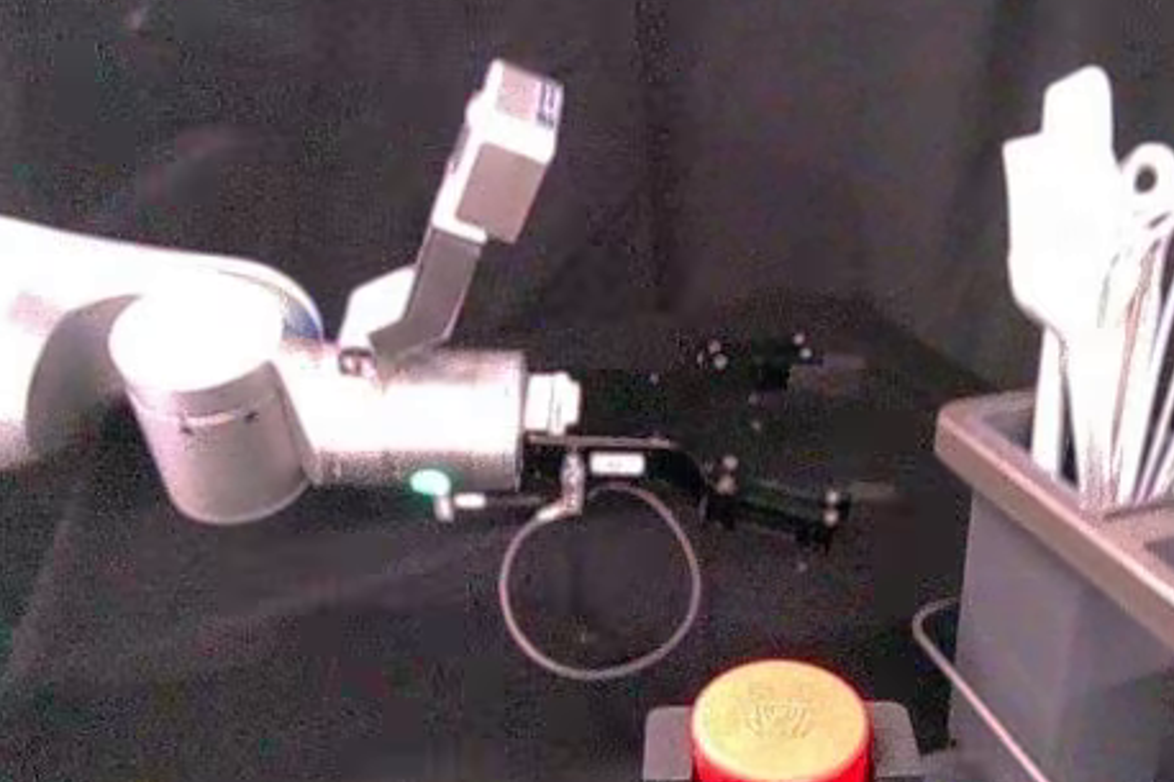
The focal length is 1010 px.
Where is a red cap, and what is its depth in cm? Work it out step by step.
Position in the image: (780, 773)
Edges: (693, 773), (872, 773)
Size in pixels = 872 - 693 = 179 px
Actual size: about 2.5 cm
Distance = focal length * actual size / size in pixels = 1010 * 2.5 / 179 = 14.1 cm
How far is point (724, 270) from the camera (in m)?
0.882
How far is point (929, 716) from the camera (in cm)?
41.8
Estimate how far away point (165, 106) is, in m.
0.710
